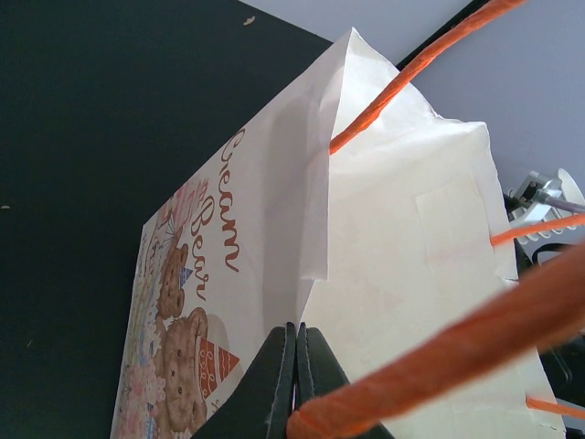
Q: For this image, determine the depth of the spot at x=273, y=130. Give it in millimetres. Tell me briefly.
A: From the lens, the spot at x=273, y=130 is about 138 millimetres away.
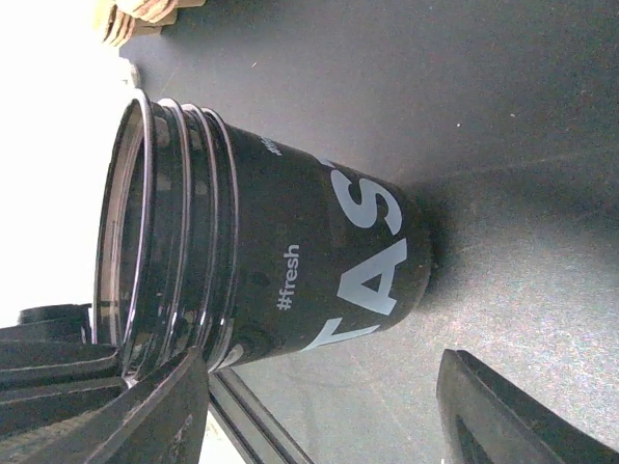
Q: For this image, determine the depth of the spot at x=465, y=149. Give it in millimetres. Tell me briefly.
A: From the lens, the spot at x=465, y=149 is about 156 millimetres away.
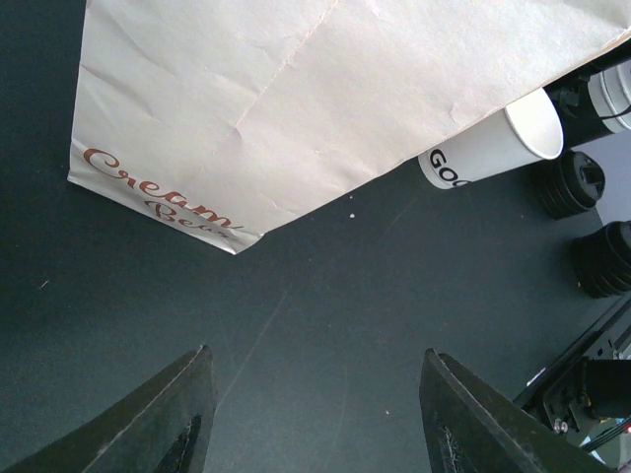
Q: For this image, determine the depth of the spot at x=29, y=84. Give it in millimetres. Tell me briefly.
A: From the lens, the spot at x=29, y=84 is about 228 millimetres away.
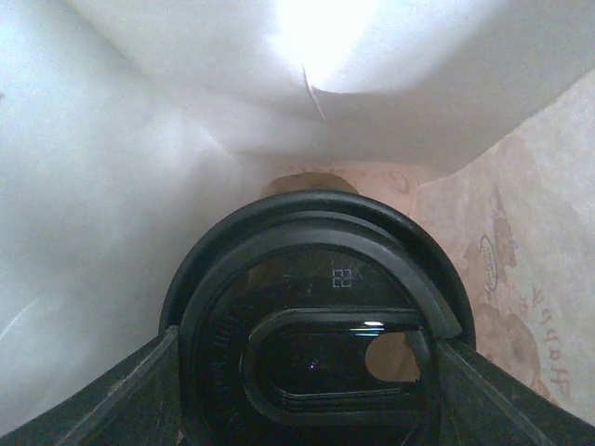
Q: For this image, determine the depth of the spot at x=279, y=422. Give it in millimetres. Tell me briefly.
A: From the lens, the spot at x=279, y=422 is about 91 millimetres away.
